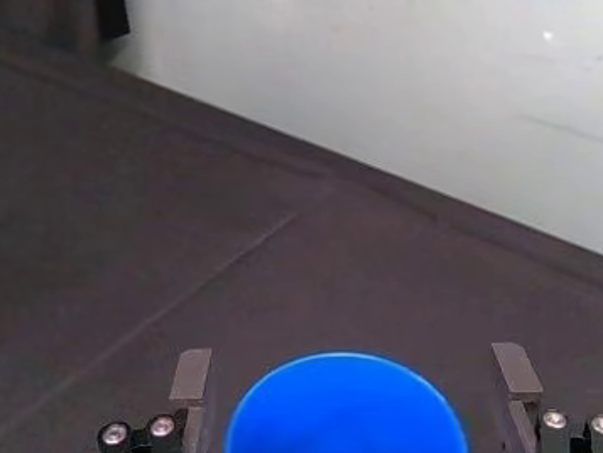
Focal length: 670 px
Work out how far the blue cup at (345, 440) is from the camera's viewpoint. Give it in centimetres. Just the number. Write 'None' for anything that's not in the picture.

21.5

